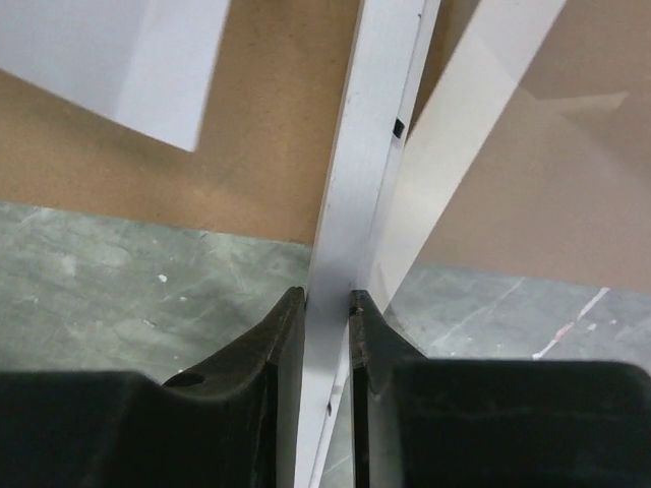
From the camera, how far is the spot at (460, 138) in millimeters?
About 145 mm.

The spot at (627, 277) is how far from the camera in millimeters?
About 168 mm.

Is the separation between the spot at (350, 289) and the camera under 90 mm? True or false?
False.

